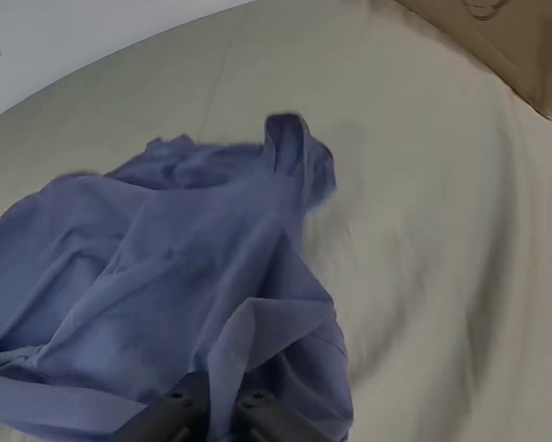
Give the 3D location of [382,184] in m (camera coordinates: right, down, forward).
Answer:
(0.084, -0.029, 0.255)

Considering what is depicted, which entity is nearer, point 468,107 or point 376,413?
point 376,413

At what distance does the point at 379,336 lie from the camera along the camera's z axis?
0.185m

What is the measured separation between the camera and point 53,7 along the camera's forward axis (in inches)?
22.17

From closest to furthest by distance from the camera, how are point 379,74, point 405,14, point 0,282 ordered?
point 0,282 → point 379,74 → point 405,14

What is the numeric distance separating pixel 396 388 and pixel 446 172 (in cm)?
17.0

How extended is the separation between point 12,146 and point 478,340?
728mm

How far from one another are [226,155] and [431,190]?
0.549ft

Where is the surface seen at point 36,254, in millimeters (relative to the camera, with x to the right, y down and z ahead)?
(-216, 29, 250)

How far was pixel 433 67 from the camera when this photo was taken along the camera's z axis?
35.2 cm

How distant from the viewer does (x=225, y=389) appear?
3.44 inches

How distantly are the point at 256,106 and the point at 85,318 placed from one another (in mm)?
275

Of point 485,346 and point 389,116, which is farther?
point 389,116

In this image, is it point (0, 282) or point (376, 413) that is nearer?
point (376, 413)

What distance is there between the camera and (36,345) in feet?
0.653

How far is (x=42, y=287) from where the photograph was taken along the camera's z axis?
0.219 m

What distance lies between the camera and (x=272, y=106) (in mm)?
351

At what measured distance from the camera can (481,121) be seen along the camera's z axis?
0.924 feet

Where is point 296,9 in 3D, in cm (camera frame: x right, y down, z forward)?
(5.4, -39.8, 55.8)

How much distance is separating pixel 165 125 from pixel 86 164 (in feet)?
0.362

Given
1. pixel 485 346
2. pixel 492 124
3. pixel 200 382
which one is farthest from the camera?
pixel 492 124

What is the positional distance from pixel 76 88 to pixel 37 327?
0.553m

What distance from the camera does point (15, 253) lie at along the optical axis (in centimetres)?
25.6
